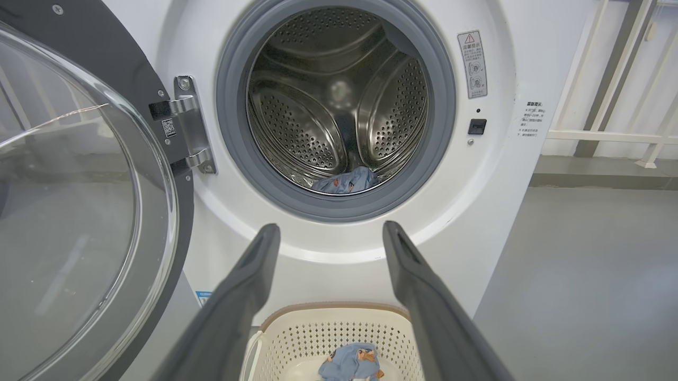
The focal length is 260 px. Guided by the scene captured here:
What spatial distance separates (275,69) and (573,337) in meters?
0.900

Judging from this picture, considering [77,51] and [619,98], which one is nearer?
[77,51]

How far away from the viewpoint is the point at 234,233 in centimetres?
42.5

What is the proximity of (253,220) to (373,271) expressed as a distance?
0.224 metres

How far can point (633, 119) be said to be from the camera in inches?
46.31

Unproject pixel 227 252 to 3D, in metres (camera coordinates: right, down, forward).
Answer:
(-0.192, 0.115, 0.446)

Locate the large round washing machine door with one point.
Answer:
(80, 211)

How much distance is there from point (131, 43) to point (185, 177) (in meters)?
0.157

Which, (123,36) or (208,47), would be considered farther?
(208,47)

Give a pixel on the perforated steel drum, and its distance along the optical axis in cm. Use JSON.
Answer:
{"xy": [296, 121], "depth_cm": 68.3}

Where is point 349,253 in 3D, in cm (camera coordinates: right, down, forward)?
(1.7, 12.0, 46.3)

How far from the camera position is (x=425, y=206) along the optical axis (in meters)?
0.417

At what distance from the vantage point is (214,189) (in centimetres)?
40.4

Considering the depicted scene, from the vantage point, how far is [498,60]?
0.312 metres

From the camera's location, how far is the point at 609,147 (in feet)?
4.397

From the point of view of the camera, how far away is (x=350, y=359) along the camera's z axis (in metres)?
0.476

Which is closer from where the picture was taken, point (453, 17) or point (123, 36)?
point (123, 36)

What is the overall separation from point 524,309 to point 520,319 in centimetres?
3.7

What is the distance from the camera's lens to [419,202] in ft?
1.363
